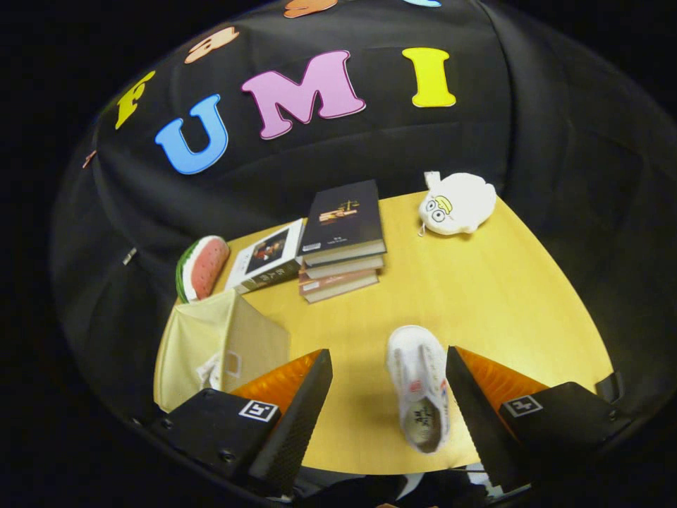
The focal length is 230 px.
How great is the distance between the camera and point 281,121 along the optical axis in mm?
604

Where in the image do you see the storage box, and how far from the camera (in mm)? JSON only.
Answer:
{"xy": [228, 346], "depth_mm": 263}

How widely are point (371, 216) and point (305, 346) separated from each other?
0.316 meters

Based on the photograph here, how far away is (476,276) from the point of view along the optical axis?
1.247 ft

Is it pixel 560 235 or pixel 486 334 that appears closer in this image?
pixel 486 334

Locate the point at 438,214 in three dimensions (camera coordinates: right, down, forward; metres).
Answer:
(0.214, -0.100, 0.460)

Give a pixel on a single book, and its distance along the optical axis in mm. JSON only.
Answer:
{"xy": [266, 257], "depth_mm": 563}

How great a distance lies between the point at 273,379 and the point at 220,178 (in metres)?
0.842

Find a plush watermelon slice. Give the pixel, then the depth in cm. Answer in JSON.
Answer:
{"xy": [202, 268], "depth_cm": 63.8}

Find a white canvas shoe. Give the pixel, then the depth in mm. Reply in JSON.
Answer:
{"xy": [418, 384], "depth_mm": 235}

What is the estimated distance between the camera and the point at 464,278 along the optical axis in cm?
39.0

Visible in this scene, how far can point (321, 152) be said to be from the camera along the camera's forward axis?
68.9 cm

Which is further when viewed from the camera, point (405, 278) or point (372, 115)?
point (372, 115)

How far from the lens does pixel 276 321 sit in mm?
480

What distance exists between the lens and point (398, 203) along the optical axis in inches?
26.70

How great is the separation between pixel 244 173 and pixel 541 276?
909 mm

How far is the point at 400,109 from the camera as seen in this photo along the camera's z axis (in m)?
0.576

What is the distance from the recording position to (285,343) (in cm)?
40.7

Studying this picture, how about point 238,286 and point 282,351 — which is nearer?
point 282,351

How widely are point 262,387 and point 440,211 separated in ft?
1.585

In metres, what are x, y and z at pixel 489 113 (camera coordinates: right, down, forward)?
(0.494, -0.597, 0.545)
